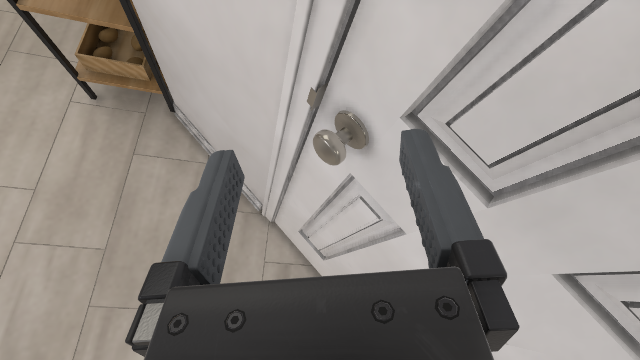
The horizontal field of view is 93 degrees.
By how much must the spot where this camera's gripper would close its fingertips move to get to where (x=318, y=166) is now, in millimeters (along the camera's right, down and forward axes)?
(-2, -17, 485)

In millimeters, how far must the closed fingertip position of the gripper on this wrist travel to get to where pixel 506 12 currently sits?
204

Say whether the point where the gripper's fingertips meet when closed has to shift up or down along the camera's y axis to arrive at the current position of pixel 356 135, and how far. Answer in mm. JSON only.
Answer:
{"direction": "up", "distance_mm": 52}

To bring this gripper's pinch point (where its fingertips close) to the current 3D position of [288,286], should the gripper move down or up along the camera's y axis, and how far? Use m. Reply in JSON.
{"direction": "down", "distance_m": 0.035}

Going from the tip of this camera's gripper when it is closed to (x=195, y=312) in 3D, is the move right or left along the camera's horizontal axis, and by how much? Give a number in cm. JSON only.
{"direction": "left", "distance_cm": 2.7}

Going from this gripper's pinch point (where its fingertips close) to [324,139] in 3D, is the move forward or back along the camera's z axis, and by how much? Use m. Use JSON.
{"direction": "forward", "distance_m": 0.271}

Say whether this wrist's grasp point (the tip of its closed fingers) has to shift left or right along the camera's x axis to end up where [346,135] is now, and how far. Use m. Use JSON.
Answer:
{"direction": "right", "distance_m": 0.038}

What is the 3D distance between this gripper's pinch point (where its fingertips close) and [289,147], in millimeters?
509

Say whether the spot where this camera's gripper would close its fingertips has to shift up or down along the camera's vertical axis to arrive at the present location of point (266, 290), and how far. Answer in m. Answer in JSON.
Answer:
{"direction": "down", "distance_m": 0.036}

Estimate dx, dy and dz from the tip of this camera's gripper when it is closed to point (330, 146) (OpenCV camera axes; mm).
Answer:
(15, -33, 269)

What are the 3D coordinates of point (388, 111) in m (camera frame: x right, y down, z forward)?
(0.082, -0.082, 0.363)

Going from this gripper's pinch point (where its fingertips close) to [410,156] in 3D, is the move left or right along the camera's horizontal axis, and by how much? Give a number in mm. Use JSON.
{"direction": "right", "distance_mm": 34}

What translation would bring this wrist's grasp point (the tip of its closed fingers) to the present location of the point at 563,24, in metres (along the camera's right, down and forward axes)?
(0.159, -0.090, 0.067)

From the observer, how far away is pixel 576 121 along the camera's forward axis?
0.230 meters

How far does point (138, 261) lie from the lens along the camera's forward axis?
3.881 feet

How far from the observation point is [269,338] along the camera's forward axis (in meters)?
0.062

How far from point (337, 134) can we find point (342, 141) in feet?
0.058

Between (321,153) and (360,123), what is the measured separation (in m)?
0.067

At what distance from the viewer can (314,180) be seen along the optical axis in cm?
67.9
